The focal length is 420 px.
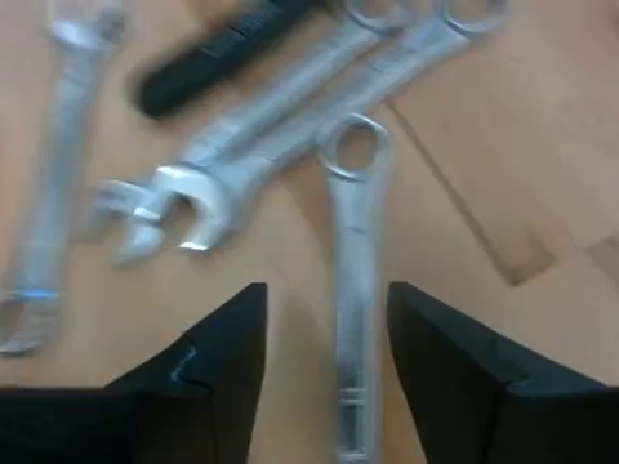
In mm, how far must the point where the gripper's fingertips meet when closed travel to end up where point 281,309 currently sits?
28

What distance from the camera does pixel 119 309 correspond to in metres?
0.136

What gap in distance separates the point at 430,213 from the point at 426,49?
0.059m

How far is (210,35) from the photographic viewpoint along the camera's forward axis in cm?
15.2

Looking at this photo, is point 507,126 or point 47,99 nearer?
point 507,126

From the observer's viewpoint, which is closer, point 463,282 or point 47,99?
point 463,282

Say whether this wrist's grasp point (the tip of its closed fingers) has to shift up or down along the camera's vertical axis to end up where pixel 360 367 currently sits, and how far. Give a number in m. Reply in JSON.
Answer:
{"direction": "down", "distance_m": 0.023}

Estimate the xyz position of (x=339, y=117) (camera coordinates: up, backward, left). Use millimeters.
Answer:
(40, -145, -10)

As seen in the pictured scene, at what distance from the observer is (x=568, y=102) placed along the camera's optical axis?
0.139 metres

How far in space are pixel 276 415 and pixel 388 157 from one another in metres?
0.088

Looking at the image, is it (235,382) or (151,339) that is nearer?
(235,382)

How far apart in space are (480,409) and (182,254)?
10.3 cm

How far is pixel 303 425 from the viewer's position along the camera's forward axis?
12.2cm

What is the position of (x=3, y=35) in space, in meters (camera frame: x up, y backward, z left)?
(0.083, -0.171, 0.129)

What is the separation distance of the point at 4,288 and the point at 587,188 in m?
0.196

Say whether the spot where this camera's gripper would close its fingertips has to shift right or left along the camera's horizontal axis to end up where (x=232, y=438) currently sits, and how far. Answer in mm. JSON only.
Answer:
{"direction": "left", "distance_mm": 21}

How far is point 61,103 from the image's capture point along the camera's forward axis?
0.519 feet

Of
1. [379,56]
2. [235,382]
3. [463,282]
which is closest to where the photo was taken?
[235,382]

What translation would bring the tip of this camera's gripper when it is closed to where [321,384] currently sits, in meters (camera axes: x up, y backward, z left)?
(-0.028, -0.015, 0.005)

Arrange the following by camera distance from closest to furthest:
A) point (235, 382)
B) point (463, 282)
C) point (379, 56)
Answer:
point (235, 382) → point (463, 282) → point (379, 56)

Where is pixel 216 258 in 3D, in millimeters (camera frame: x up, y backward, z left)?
(-9, -138, 31)

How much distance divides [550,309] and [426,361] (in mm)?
62

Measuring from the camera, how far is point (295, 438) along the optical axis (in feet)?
0.397

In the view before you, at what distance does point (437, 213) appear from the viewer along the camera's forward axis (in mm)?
134

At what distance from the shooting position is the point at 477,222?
132mm

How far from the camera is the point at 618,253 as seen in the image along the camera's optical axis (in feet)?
0.411
